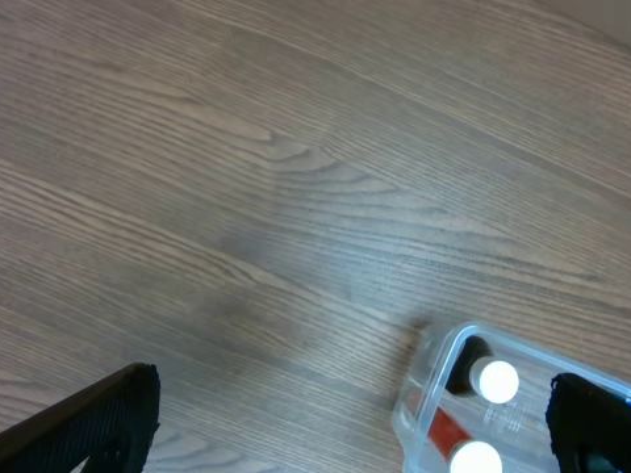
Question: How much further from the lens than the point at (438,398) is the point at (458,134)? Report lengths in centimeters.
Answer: 11.9 cm

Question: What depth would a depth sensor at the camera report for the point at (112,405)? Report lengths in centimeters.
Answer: 8.1 cm

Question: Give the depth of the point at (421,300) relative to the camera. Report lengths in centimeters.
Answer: 41.0 cm

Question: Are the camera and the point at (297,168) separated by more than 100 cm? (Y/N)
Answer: N

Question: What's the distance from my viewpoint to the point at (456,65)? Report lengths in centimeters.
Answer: 43.1 cm

